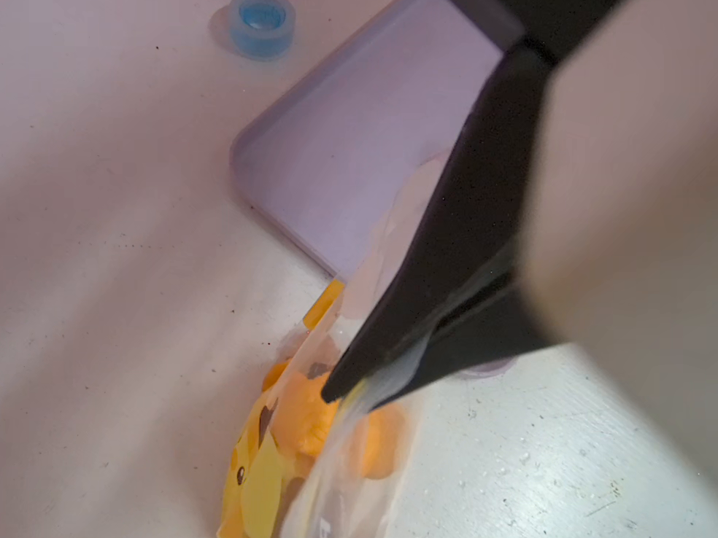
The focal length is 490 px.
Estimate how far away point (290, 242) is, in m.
0.31
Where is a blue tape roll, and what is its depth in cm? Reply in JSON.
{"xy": [259, 12], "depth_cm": 38.1}
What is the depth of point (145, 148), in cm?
33.1
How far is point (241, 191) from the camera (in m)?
0.33
